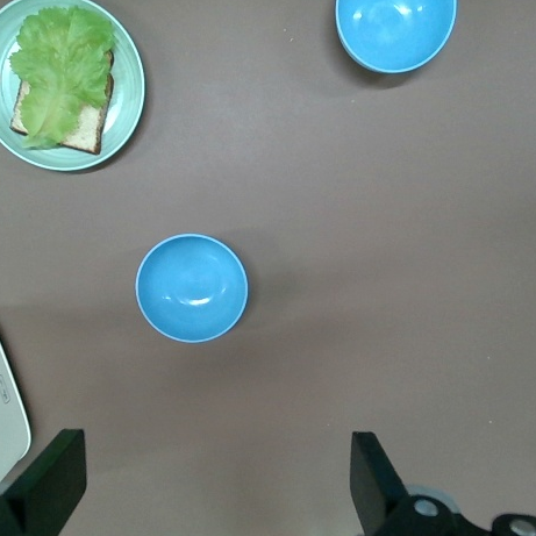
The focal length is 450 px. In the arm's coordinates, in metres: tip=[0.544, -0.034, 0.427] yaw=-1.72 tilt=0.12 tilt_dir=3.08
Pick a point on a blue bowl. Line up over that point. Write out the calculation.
Blue bowl: pixel (191, 288)
Where the gripper would land: (237, 249)
Offset right in the picture ~ -0.061 m
Offset up in the picture ~ -0.049 m
Picture right, in the arm's axes = (cos(yaw), sin(yaw)) = (cos(-1.72), sin(-1.72)) = (-0.149, -0.989)
Picture up, in the arm's axes = (-sin(yaw), cos(yaw)) = (0.989, -0.149)
Move = offset right * picture right + offset up * picture up = -0.061 * (-0.149, -0.989) + (-0.049) * (0.989, -0.149) = (-0.039, 0.068) m
New position = tip + move = (0.544, -0.034) + (-0.039, 0.068) = (0.505, 0.034) m
Distance to move = sqrt((-0.039)**2 + 0.068**2) = 0.078 m
Lined up to begin with (within 0.02 m)? 0.078 >= 0.02, so no
